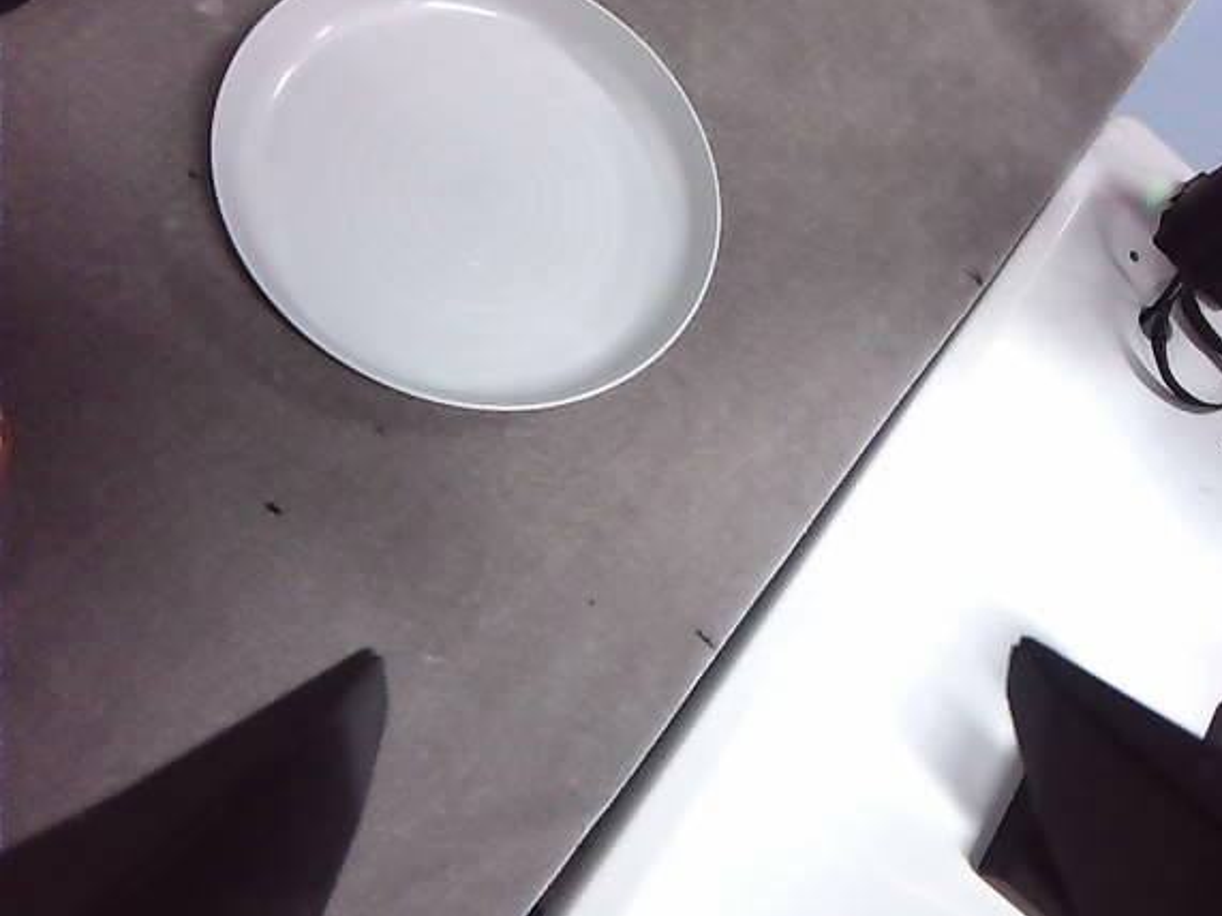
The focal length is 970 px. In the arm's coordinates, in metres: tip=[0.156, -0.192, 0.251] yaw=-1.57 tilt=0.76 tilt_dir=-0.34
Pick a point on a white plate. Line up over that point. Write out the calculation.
White plate: pixel (467, 180)
Going straight down, the gripper lands at: (496, 751)
Error right in the picture: about -0.028 m
Error up in the picture: about 0.209 m
Picture right, in the arm's axes = (cos(yaw), sin(yaw)) = (cos(-1.57), sin(-1.57)) = (0.001, -1.000)
Picture up, in the arm's axes = (-sin(yaw), cos(yaw)) = (1.000, 0.001)
Move = error right * picture right + error up * picture up = -0.028 * (0.001, -1.000) + 0.209 * (1.000, 0.001) = (0.209, 0.028) m
Goal = tip + move = (0.156, -0.192) + (0.209, 0.028) = (0.365, -0.164) m
Distance to move = sqrt(0.209^2 + 0.028^2) = 0.211 m
Lined up before moving (within 0.02 m)? 0.211 >= 0.02, so no
